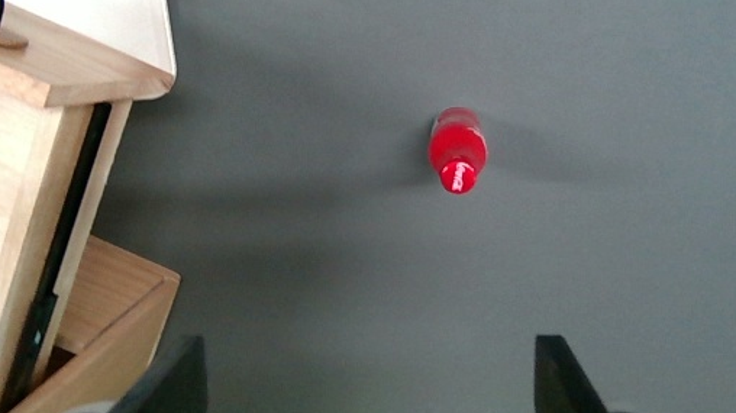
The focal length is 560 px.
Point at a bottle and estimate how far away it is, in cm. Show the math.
Pixel: (458, 145)
Endpoints: (429, 150), (486, 150)
Span in the image = 486 − 429 = 57 px
True span ≈ 4.9 cm
Distance from the camera = focal length × true span / span in the image = 560 × 4.9 / 57 = 48.1 cm
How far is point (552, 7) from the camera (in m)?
0.575
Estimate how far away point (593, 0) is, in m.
0.570
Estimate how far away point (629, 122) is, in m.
0.597
